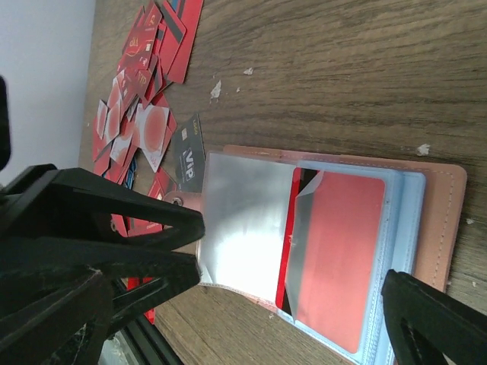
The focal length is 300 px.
1. What's the forward offset of the red VIP card at <176, 74> from the fingertips along the tool axis?
(a) 260 mm
(b) 433 mm
(a)
2. In the gripper's own frame, what is the left/right and up/down move toward the red VIP card at <176, 74>?
(a) right by 74 mm, down by 43 mm
(b) left by 74 mm, down by 43 mm
(c) left by 74 mm, up by 43 mm
(d) right by 74 mm, up by 43 mm
(c)
